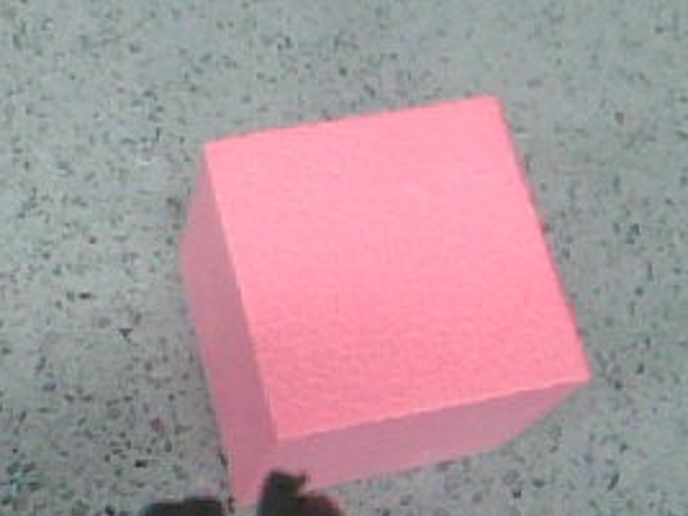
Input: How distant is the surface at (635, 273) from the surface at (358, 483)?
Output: 3.4 inches.
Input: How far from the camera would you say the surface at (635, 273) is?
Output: 12.0 inches.
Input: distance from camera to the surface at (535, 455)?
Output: 11.2 inches.
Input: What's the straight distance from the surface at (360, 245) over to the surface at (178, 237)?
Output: 2.7 inches.
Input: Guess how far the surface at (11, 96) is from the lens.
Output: 11.4 inches.
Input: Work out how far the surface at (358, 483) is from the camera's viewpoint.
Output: 10.8 inches.
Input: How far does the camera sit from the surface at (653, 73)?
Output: 12.9 inches.
